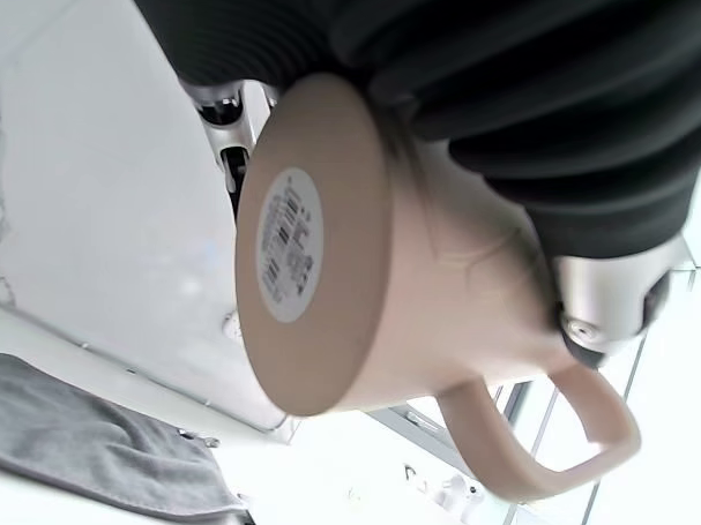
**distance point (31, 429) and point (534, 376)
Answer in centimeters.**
Just about 34.9 centimeters.

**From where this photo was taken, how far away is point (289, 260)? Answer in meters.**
0.097 meters from the camera.

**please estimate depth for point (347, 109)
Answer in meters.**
Its depth is about 0.080 meters.

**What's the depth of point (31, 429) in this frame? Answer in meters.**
The depth is 0.269 meters.

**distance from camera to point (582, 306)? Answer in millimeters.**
It's 88 millimeters away.

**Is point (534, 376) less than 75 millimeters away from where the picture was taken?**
No

